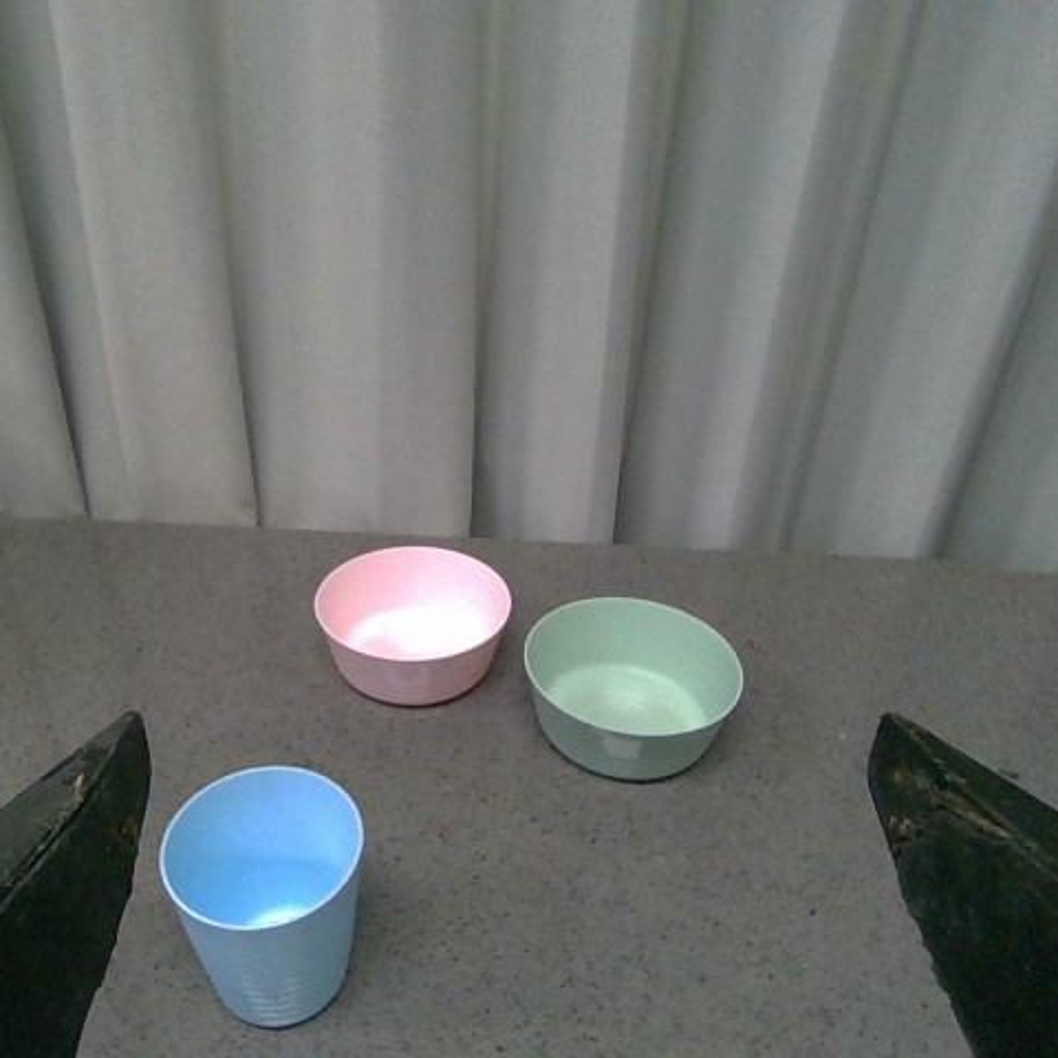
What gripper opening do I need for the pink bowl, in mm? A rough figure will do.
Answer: Roughly 112 millimeters.
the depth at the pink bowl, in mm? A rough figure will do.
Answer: Roughly 587 millimeters.
